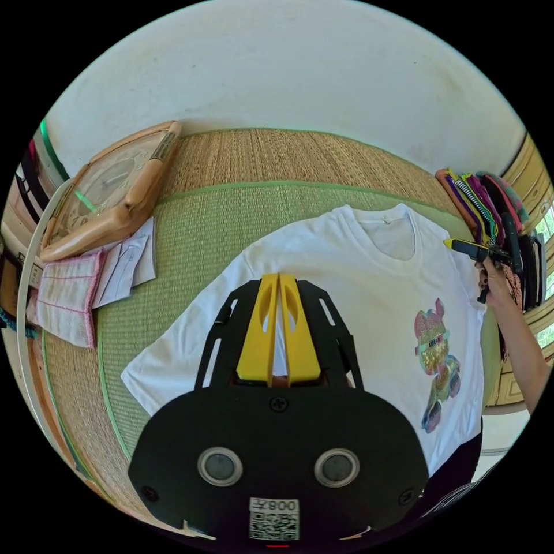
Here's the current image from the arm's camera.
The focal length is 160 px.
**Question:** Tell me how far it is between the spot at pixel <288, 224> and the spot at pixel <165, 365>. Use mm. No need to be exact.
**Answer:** 246 millimeters.

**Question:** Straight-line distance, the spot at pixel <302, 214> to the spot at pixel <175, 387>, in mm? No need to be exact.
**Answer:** 300 millimeters.

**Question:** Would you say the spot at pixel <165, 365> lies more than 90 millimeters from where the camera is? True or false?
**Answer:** True.

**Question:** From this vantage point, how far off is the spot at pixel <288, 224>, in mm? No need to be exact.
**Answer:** 227 millimeters.

